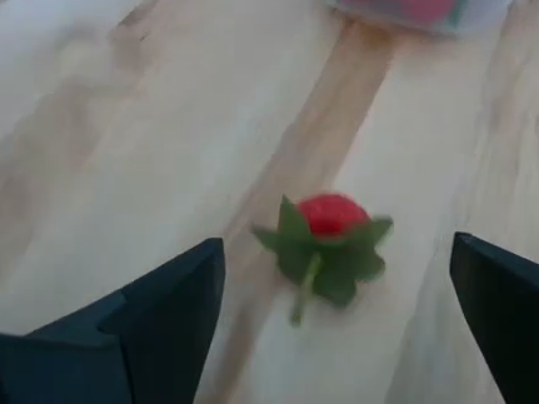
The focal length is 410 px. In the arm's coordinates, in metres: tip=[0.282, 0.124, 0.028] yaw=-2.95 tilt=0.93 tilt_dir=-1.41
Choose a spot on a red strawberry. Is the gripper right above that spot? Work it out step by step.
Red strawberry: pixel (324, 229)
Where the gripper would land: (327, 282)
Error right in the image: about 0.000 m
Error up in the image: about 0.013 m
Image right, in the arm's axes = (cos(yaw), sin(yaw)) = (cos(-2.95), sin(-2.95)) = (-0.982, -0.190)
Image up, in the arm's axes = (-sin(yaw), cos(yaw)) = (0.190, -0.982)
Move = error right * image right + error up * image up = 0.000 * (-0.982, -0.190) + 0.013 * (0.190, -0.982) = (0.002, -0.013) m
Target = tip + move = (0.282, 0.124) + (0.002, -0.013) = (0.284, 0.111) m
Distance to move = sqrt(0.002^2 + (-0.013)^2) = 0.013 m
Lined up (within 0.02 m)? 0.013 < 0.02, so yes
